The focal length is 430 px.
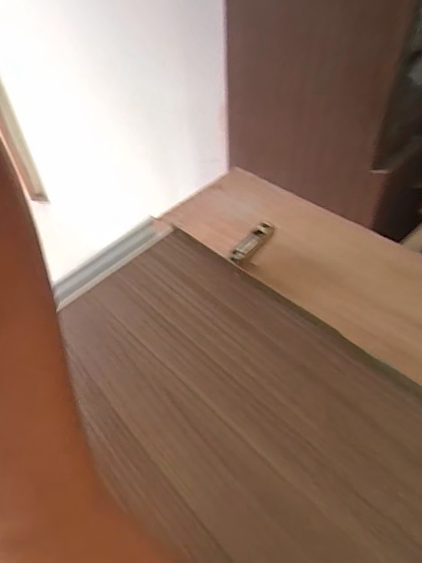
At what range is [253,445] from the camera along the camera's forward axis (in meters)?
0.29

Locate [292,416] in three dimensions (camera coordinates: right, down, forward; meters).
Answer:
(0.056, 0.093, 0.298)

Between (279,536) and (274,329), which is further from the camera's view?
(274,329)

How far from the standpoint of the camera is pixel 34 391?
21.3cm

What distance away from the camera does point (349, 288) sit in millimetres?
409

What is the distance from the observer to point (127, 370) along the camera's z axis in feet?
1.09

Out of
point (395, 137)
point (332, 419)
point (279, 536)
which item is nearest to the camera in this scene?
point (279, 536)

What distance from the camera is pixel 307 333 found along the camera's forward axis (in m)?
0.34

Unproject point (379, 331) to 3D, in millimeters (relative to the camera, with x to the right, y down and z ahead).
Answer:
(145, 43, 372)

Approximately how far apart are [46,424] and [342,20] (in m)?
0.47

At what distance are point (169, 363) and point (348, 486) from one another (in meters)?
0.15

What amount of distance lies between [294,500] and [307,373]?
8.8 cm

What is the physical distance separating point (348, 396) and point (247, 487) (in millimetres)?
94

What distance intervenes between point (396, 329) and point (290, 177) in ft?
1.36

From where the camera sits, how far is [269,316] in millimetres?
352

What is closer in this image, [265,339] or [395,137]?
[265,339]

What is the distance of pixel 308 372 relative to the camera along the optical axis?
1.045ft

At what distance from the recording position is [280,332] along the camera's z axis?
34.1 centimetres

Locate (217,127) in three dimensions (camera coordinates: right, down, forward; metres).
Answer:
(0.011, -0.253, 0.712)

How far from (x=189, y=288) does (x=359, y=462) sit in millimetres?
189

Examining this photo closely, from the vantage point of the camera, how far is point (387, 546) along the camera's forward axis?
0.24 m

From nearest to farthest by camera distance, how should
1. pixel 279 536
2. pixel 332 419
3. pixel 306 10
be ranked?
pixel 279 536 < pixel 332 419 < pixel 306 10

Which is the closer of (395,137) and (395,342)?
(395,342)
